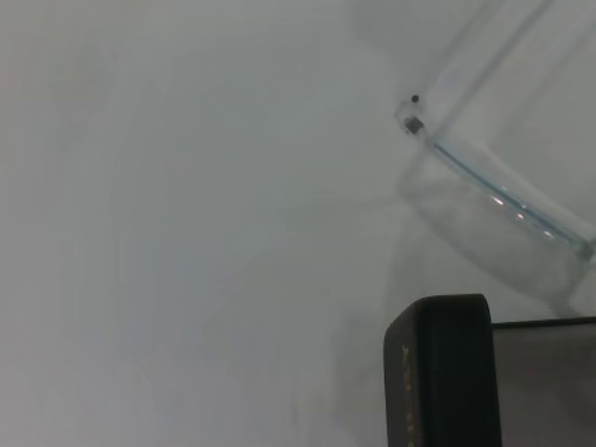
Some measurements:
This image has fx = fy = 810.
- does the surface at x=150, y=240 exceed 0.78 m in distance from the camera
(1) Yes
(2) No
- (2)
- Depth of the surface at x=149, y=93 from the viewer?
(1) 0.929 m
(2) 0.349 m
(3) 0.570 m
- (2)
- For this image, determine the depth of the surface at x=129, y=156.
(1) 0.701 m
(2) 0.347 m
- (2)
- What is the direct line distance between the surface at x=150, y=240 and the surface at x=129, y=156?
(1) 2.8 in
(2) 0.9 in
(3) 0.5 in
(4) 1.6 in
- (4)
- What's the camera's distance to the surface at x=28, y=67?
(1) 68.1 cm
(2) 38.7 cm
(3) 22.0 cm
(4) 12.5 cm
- (2)
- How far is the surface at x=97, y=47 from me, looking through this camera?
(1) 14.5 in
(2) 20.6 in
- (1)
